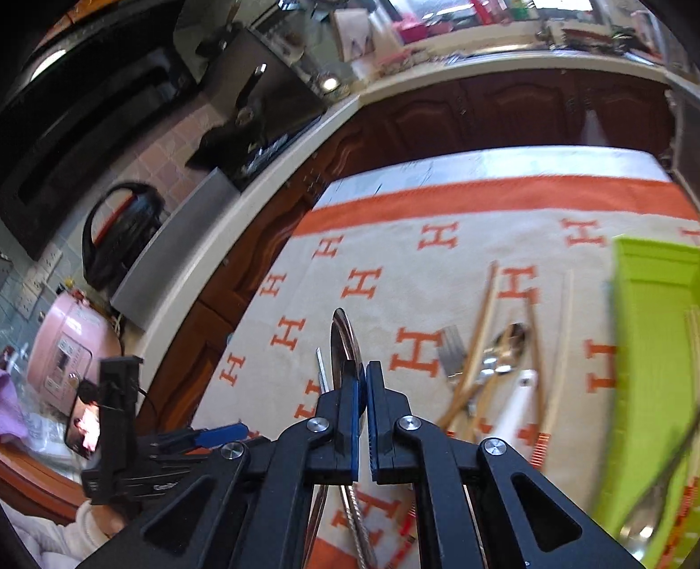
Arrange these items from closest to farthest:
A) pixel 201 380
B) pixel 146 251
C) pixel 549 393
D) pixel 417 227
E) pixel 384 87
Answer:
pixel 549 393 < pixel 417 227 < pixel 146 251 < pixel 201 380 < pixel 384 87

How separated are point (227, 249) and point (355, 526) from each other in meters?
0.485

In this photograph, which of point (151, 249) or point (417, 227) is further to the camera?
point (151, 249)

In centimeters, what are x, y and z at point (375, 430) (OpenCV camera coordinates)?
(0.8, 4.6, 7.7)

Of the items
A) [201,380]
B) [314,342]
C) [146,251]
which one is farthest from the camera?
[201,380]

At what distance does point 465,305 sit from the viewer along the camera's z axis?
0.239 m

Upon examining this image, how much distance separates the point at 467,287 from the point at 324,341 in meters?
0.164

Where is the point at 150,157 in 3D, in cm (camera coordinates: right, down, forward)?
(-75.9, -49.6, 75.5)

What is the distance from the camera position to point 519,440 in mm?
143

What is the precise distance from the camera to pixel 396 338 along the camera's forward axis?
0.838 ft

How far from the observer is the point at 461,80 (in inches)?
24.04

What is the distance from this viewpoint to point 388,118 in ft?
2.743

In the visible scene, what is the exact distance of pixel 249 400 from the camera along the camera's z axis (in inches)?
11.86

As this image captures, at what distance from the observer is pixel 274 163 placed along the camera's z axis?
0.618 metres

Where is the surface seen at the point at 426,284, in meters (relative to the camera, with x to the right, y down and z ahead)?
(0.080, -0.001, 0.279)

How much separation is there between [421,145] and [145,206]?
34.65 inches

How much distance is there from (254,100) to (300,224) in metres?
0.455

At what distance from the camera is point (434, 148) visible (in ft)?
2.802

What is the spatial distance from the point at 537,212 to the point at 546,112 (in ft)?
2.124

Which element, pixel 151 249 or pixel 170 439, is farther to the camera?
pixel 151 249

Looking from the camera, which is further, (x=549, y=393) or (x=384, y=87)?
(x=384, y=87)

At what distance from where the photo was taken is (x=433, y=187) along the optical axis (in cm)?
38.6

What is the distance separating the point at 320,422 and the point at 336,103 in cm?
113.8
